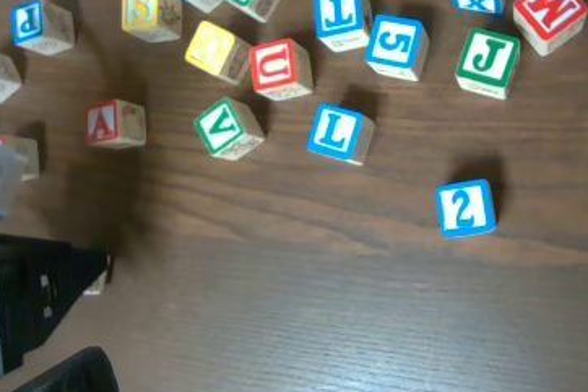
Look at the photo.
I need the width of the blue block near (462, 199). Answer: Around 1.2 inches
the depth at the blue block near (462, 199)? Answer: Around 11.8 inches
